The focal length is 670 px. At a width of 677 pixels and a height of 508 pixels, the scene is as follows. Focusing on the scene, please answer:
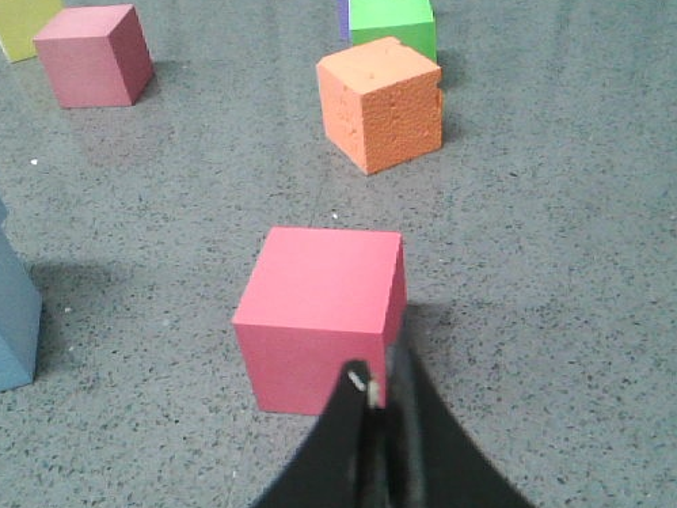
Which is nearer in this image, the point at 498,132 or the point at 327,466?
the point at 327,466

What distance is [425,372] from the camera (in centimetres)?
10.7

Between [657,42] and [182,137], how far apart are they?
15.42 inches

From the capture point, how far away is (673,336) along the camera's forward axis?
31.6 cm

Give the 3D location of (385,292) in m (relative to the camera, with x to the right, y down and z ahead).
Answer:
(0.020, 0.016, 0.275)

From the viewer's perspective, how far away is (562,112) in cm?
47.5

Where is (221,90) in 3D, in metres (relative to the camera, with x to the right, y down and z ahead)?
(-0.096, -0.135, 0.553)

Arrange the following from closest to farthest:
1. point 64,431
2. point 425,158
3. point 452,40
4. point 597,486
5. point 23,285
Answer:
1. point 597,486
2. point 64,431
3. point 23,285
4. point 425,158
5. point 452,40

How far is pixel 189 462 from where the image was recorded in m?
0.297

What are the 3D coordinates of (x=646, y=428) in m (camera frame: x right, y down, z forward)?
(0.130, 0.074, 0.282)

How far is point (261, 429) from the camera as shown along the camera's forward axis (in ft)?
1.000

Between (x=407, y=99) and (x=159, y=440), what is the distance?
0.803 ft

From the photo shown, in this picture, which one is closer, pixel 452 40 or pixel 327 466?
pixel 327 466

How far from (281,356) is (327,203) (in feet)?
0.527

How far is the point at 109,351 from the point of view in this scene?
35.0 centimetres

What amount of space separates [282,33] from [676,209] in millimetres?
394

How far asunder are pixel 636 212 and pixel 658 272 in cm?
5.0

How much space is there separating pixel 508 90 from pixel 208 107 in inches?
9.27

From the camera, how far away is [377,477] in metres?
0.093

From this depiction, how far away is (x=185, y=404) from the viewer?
0.320m

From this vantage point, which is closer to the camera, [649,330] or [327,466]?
[327,466]

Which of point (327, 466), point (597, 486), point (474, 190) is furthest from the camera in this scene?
point (474, 190)

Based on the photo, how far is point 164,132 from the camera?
1.675ft
